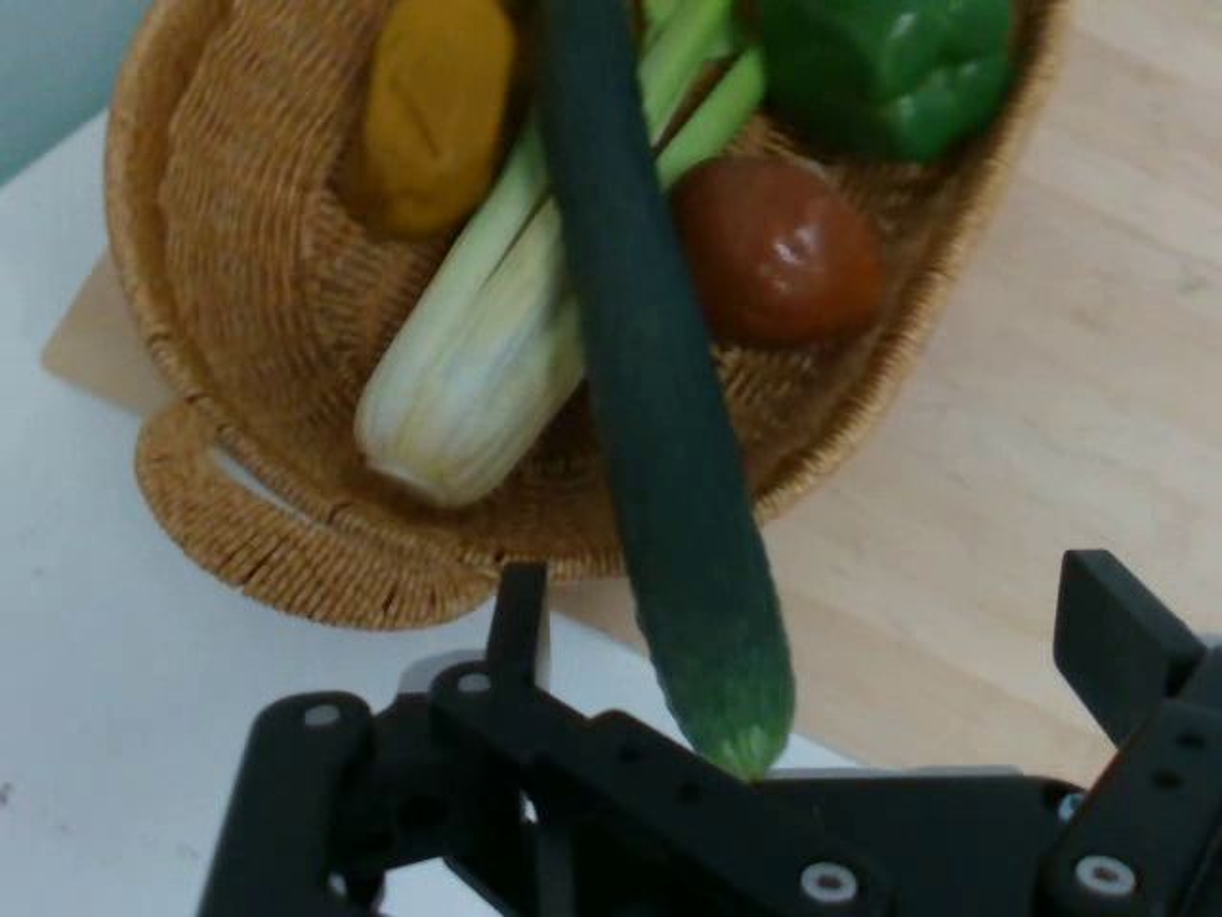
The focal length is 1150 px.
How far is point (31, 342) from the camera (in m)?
0.420
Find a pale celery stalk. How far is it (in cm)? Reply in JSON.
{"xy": [485, 363], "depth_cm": 37.5}
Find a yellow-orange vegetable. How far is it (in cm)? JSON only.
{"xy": [430, 106], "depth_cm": 38.2}
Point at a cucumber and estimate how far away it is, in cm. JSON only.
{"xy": [659, 402], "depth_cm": 32.1}
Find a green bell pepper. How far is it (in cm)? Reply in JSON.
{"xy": [888, 67], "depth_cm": 37.2}
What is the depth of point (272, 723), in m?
0.127
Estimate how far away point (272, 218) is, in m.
0.421
